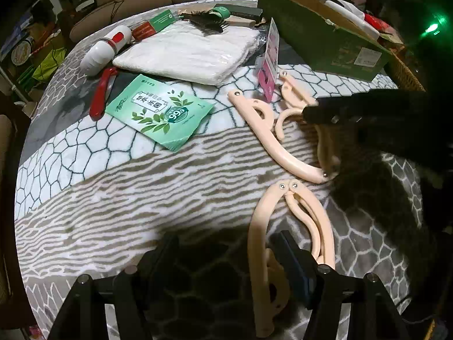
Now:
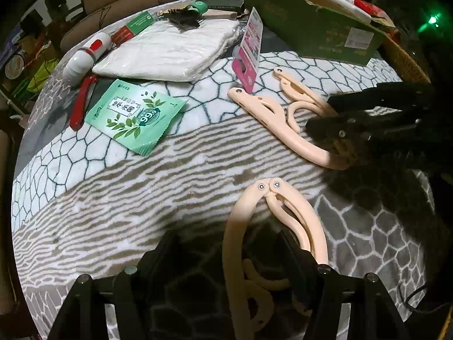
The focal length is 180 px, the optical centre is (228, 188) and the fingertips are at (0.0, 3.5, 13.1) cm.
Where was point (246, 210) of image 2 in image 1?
[268, 206]
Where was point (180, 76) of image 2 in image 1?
[208, 79]
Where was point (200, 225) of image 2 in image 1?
[227, 217]
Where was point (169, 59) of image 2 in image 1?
[195, 61]
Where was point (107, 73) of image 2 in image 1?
[130, 67]
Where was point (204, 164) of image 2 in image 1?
[232, 163]
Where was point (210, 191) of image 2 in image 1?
[236, 188]
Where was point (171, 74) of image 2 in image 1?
[198, 76]
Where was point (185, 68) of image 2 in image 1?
[213, 72]
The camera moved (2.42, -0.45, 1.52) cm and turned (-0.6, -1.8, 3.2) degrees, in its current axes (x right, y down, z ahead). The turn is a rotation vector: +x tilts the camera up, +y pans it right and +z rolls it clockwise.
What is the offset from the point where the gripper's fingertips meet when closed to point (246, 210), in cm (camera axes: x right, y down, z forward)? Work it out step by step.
Match in image 1: (268, 206)
Lens distortion: small
Without the rotation = (268, 206) rotated by (0.6, 1.8, -3.2) degrees = (275, 202)
Parallax in x = 275 - 246 = 29 px
Pixels from centre = 275 - 228 = 47 px
Depth = (focal length · move right - pixels from centre · move ahead) / parallax = (180 · 2.42 - 47 · 1.52) / 29 = (435.6 - 71.44) / 29 = 364.16 / 29 = 12.6 cm
Right of the camera = (x - centre x) · depth / focal length = (246 - 228) · 12.6 / 180 = 1.3 cm
Down from the camera = (y - centre y) · depth / focal length = (210 - 188) · 12.6 / 180 = 1.5 cm
Offset = (right, down, depth) - fingertips = (1.3, 1.5, 12.6) - (0.0, 3.5, 13.1) = (1.3, -2.0, -0.5) cm
Between the fingers? no
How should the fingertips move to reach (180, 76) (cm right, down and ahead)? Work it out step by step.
Match in image 1: (208, 79)
Lens distortion: too large to triangulate
Depth by eye ≈ 14.4 cm
Right of the camera ≈ -4.6 cm
Down from the camera ≈ -10.7 cm
Offset = (right, down, depth) - fingertips = (-4.6, -10.7, 14.4) - (0.0, 3.5, 13.1) = (-4.6, -14.2, 1.3) cm
Between the fingers? no
